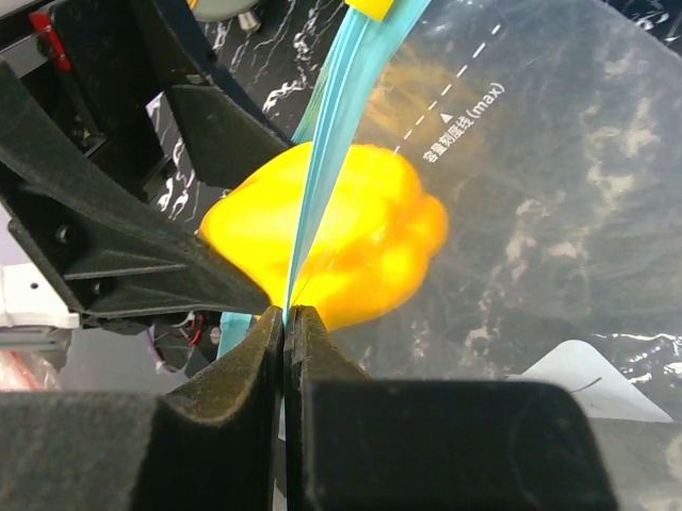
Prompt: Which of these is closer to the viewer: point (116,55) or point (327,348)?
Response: Point (327,348).

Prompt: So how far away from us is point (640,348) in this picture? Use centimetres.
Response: 29.6 cm.

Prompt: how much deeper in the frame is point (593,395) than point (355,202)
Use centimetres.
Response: 15.9 cm.

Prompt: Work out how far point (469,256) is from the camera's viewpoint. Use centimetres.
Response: 36.7 cm.

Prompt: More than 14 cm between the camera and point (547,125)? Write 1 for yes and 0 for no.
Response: 1

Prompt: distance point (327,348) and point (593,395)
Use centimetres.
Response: 27.1 cm.

